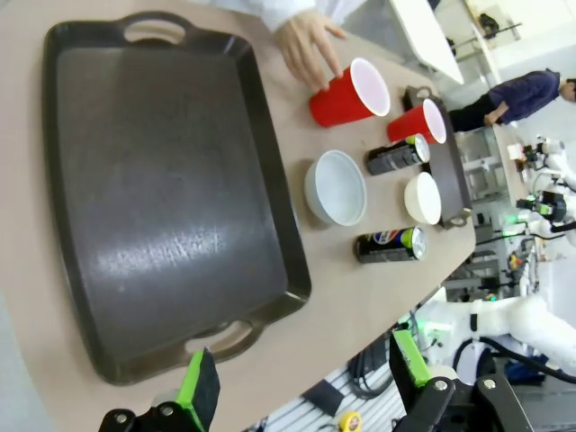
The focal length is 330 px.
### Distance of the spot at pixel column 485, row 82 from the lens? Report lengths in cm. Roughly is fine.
289 cm.

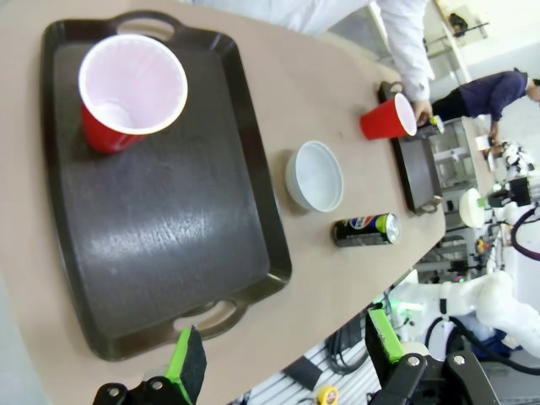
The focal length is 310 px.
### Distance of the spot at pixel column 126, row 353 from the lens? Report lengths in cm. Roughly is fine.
29 cm.

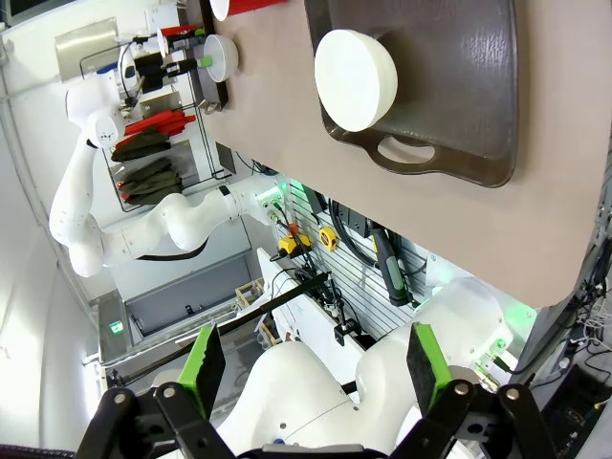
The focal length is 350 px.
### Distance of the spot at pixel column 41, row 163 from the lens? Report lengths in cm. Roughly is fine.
290 cm.

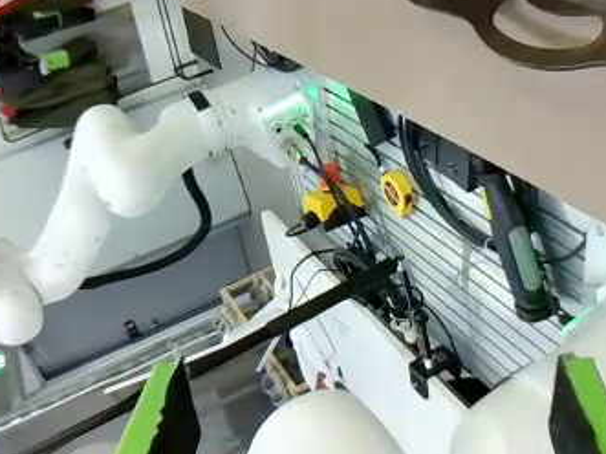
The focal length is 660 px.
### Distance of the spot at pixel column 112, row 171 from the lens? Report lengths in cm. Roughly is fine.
101 cm.

